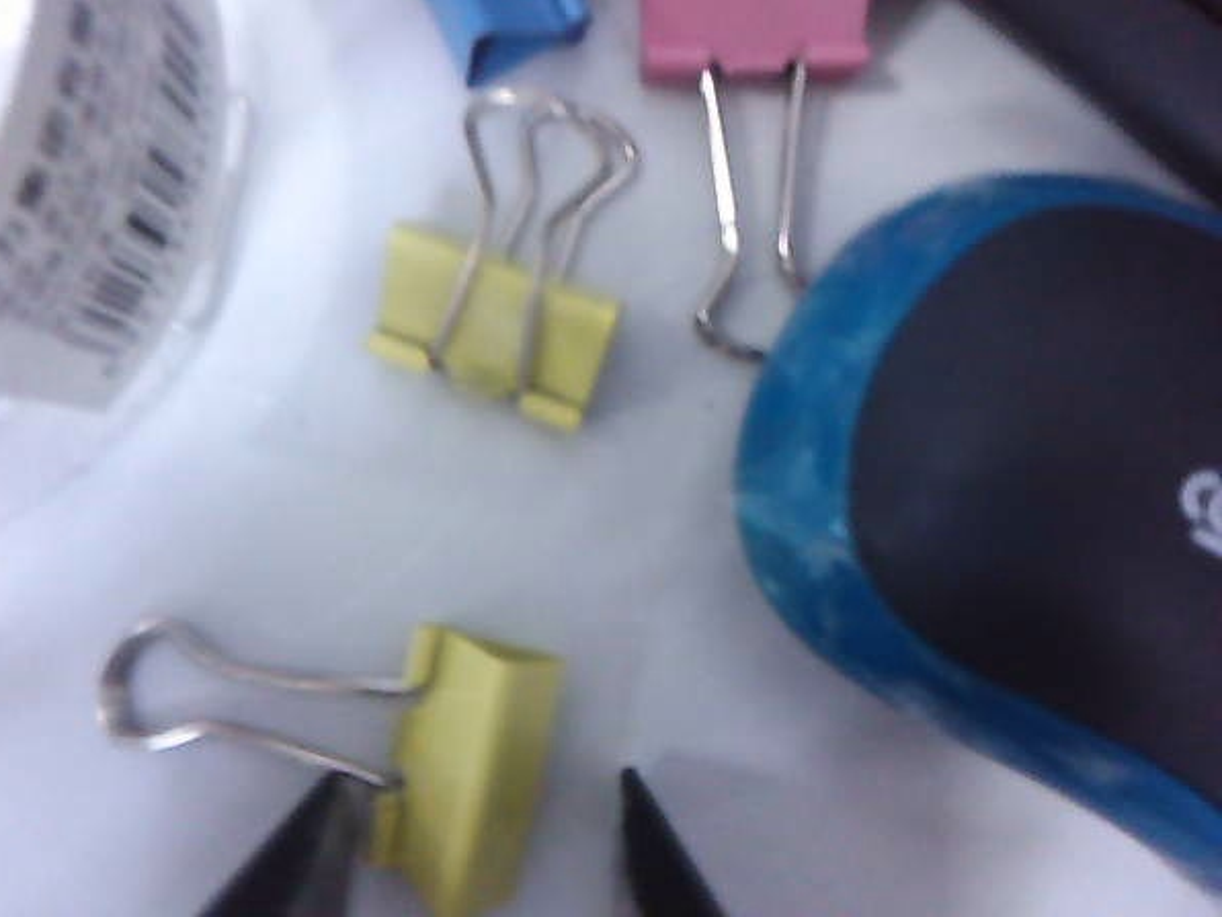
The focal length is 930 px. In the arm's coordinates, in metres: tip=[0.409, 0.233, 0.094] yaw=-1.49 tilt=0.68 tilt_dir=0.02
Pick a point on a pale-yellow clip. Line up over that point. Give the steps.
Pale-yellow clip: at (466, 764)
Going straight down, the gripper lands at: (490, 784)
Offset right in the picture ~ -0.002 m
Offset up in the picture ~ 0.002 m
Picture right, in the arm's axes = (cos(yaw), sin(yaw)) = (cos(-1.49), sin(-1.49)) = (0.081, -0.997)
Picture up, in the arm's axes = (-sin(yaw), cos(yaw)) = (0.997, 0.081)
Move = offset right * picture right + offset up * picture up = -0.002 * (0.081, -0.997) + 0.002 * (0.997, 0.081) = (0.002, 0.002) m
Goal = tip + move = (0.409, 0.233) + (0.002, 0.002) = (0.411, 0.235) m
Distance to move = sqrt(0.002**2 + 0.002**2) = 0.003 m
Lined up to begin with (within 0.02 m)? 0.003 < 0.02, so yes
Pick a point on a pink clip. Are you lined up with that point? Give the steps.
Pink clip: at (755, 3)
Going straight down, the gripper lands at: (490, 784)
Offset right in the picture ~ 0.027 m
Offset up in the picture ~ 0.084 m
Picture right, in the arm's axes = (cos(yaw), sin(yaw)) = (cos(-1.49), sin(-1.49)) = (0.081, -0.997)
Picture up, in the arm's axes = (-sin(yaw), cos(yaw)) = (0.997, 0.081)
Move = offset right * picture right + offset up * picture up = 0.027 * (0.081, -0.997) + 0.084 * (0.997, 0.081) = (0.086, -0.020) m
Goal = tip + move = (0.409, 0.233) + (0.086, -0.020) = (0.495, 0.213) m
Distance to move = sqrt(0.086**2 + (-0.020)**2) = 0.088 m
Lined up (within 0.02 m)? 0.088 >= 0.02, so no
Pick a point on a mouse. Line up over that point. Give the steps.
Mouse: at (1028, 489)
Going straight down, the gripper lands at: (490, 784)
Offset right in the picture ~ 0.044 m
Offset up in the picture ~ 0.030 m
Picture right, in the arm's axes = (cos(yaw), sin(yaw)) = (cos(-1.49), sin(-1.49)) = (0.081, -0.997)
Picture up, in the arm's axes = (-sin(yaw), cos(yaw)) = (0.997, 0.081)
Move = offset right * picture right + offset up * picture up = 0.044 * (0.081, -0.997) + 0.030 * (0.997, 0.081) = (0.033, -0.041) m
Goal = tip + move = (0.409, 0.233) + (0.033, -0.041) = (0.442, 0.192) m
Distance to move = sqrt(0.033**2 + (-0.041)**2) = 0.053 m
Lined up to begin with (within 0.02 m)? 0.053 >= 0.02, so no
